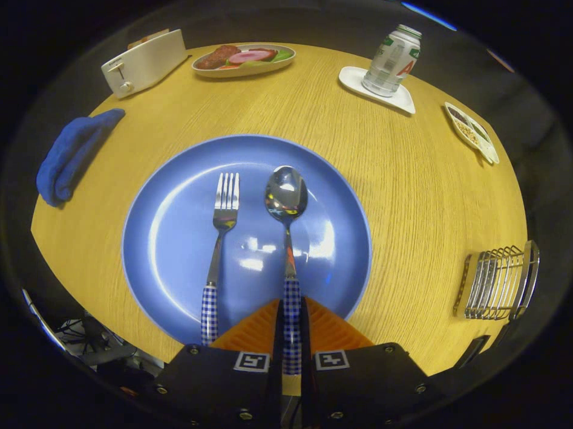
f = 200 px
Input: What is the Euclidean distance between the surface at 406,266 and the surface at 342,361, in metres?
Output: 0.144 metres or so.
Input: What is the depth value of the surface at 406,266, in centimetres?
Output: About 16.3 centimetres from the camera.
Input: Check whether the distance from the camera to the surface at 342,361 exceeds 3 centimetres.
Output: Yes
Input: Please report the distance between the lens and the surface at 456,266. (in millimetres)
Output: Maybe 159 millimetres.
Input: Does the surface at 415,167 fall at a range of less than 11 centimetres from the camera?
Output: No
